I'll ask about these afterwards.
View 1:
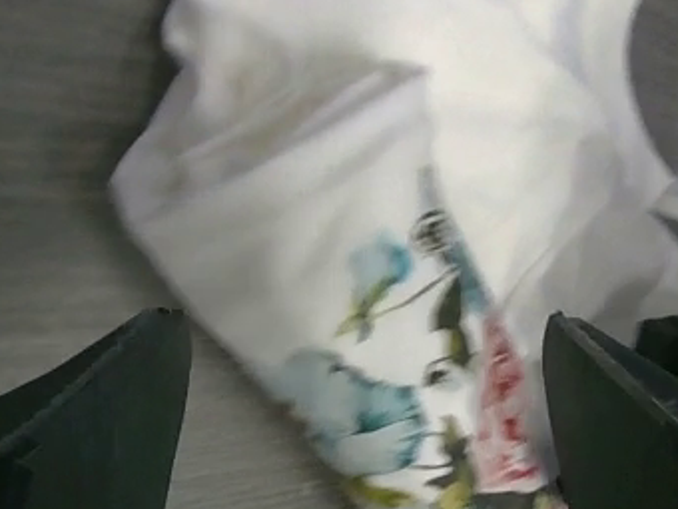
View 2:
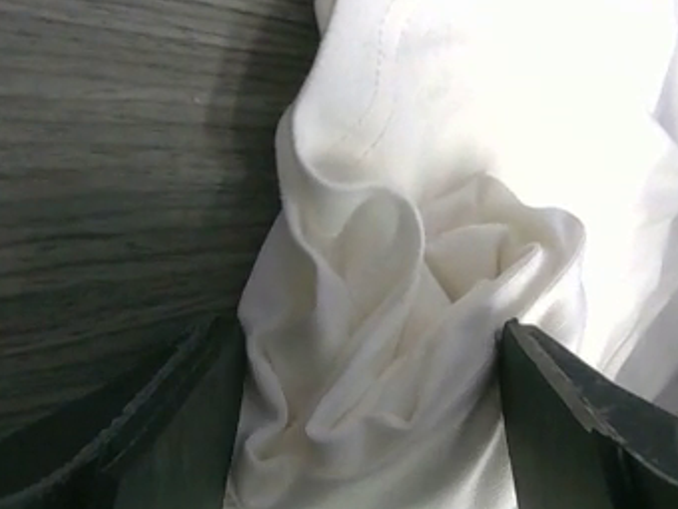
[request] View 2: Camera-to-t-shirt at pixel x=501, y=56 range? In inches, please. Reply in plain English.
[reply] The camera is 7.0 inches from the t-shirt at pixel x=501, y=56.
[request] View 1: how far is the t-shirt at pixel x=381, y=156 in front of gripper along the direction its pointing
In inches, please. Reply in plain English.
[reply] Approximately 2.4 inches.
